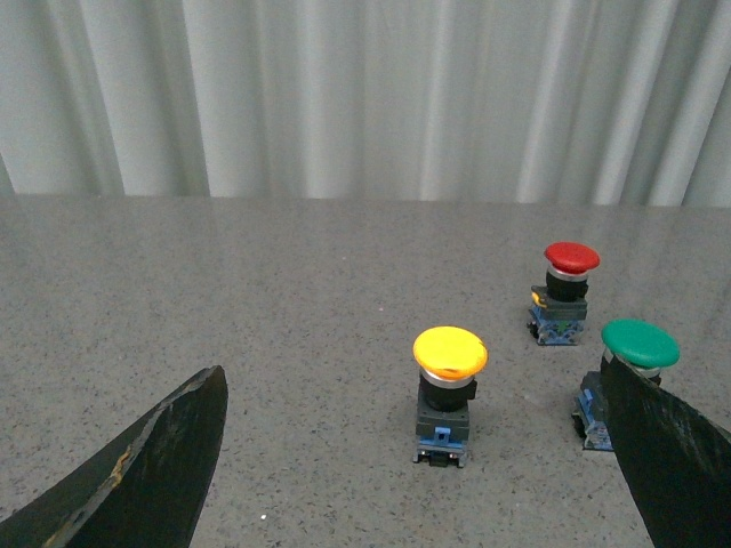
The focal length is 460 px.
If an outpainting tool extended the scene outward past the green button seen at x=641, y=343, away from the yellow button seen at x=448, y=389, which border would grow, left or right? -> Right.
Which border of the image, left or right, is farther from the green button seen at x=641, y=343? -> Left.
